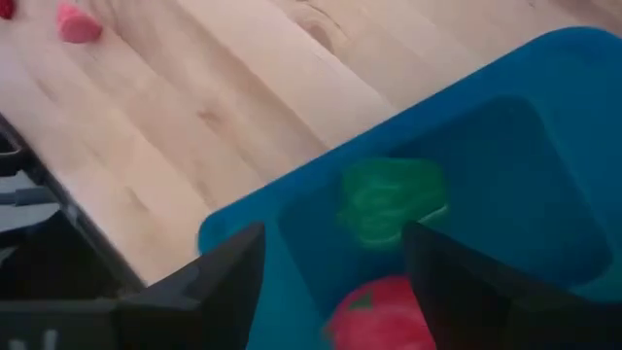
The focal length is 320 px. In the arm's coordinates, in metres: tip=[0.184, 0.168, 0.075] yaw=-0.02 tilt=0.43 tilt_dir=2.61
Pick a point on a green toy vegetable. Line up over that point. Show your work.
Green toy vegetable: pixel (389, 199)
Where the gripper would land: (372, 194)
Gap right in the image ~ 0.009 m
Gap up in the image ~ -0.002 m
Image right, in the arm's axes = (cos(yaw), sin(yaw)) = (cos(-0.02), sin(-0.02)) = (1.000, -0.020)
Image up, in the arm's axes = (-sin(yaw), cos(yaw)) = (0.020, 1.000)
Move = gap right * image right + gap up * image up = 0.009 * (1.000, -0.020) + (-0.002) * (0.020, 1.000) = (0.009, -0.002) m
Target = tip + move = (0.184, 0.168) + (0.009, -0.002) = (0.193, 0.166) m
Distance to move = sqrt(0.009**2 + (-0.002)**2) = 0.009 m
Lined up before the move (within 0.02 m)? 0.009 < 0.02, so yes
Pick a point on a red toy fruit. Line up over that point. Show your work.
Red toy fruit: pixel (384, 316)
Where the gripper would land: (372, 194)
Gap right in the image ~ 0.011 m
Gap up in the image ~ -0.060 m
Image right, in the arm's axes = (cos(yaw), sin(yaw)) = (cos(-0.02), sin(-0.02)) = (1.000, -0.020)
Image up, in the arm's axes = (-sin(yaw), cos(yaw)) = (0.020, 1.000)
Move = gap right * image right + gap up * image up = 0.011 * (1.000, -0.020) + (-0.060) * (0.020, 1.000) = (0.010, -0.060) m
Target = tip + move = (0.184, 0.168) + (0.010, -0.060) = (0.194, 0.108) m
Distance to move = sqrt(0.010**2 + (-0.060)**2) = 0.061 m
Lined up before the move (within 0.02 m)? 0.061 >= 0.02, so no
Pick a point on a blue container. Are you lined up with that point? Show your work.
Blue container: pixel (525, 146)
Where the gripper would land: (372, 194)
Gap right in the image ~ 0.073 m
Gap up in the image ~ 0.026 m
Image right, in the arm's axes = (cos(yaw), sin(yaw)) = (cos(-0.02), sin(-0.02)) = (1.000, -0.020)
Image up, in the arm's axes = (-sin(yaw), cos(yaw)) = (0.020, 1.000)
Move = gap right * image right + gap up * image up = 0.073 * (1.000, -0.020) + 0.026 * (0.020, 1.000) = (0.074, 0.025) m
Target = tip + move = (0.184, 0.168) + (0.074, 0.025) = (0.258, 0.193) m
Distance to move = sqrt(0.074**2 + 0.025**2) = 0.078 m
Lined up (within 0.02 m)? 0.078 >= 0.02, so no
